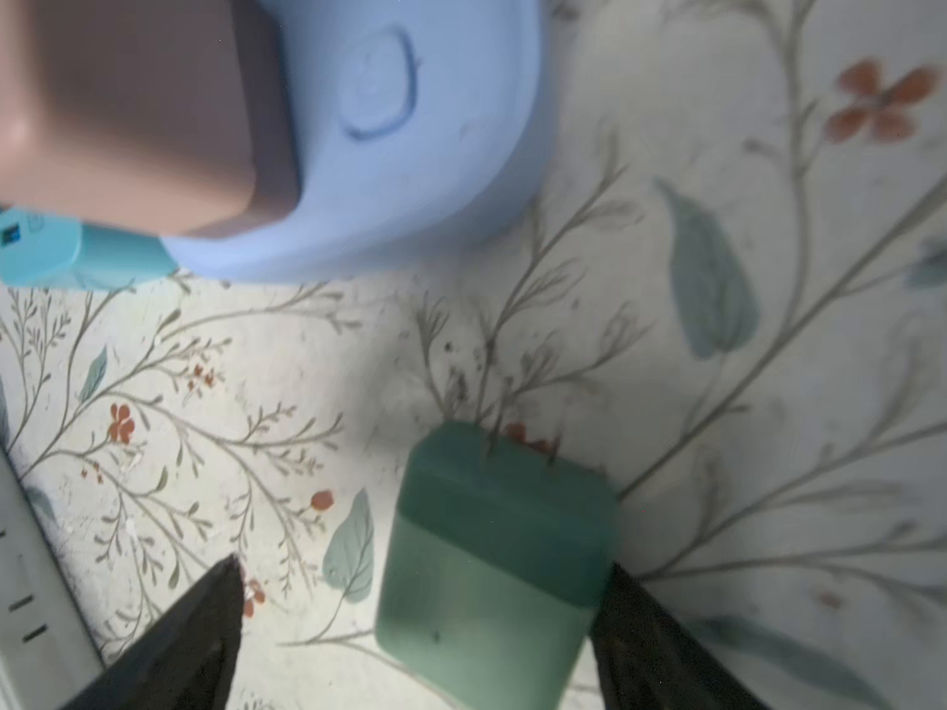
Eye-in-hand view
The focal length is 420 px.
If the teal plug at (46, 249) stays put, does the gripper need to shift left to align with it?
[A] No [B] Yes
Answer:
B
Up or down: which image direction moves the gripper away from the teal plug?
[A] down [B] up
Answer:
A
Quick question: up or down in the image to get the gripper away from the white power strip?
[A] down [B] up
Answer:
B
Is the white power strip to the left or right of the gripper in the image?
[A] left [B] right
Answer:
A
